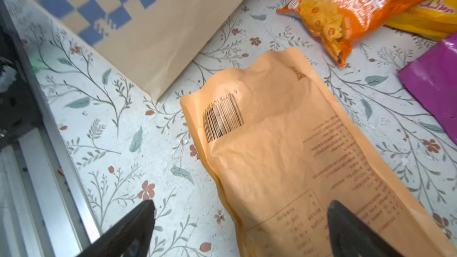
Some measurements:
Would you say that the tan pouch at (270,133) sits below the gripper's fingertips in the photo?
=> No
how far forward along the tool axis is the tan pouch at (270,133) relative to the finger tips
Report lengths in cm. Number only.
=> 8.5
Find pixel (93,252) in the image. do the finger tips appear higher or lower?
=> Higher
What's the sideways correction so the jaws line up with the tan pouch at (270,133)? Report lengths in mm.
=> right: 31
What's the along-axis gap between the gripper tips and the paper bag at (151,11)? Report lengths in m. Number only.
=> 0.117
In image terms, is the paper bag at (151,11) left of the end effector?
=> Yes
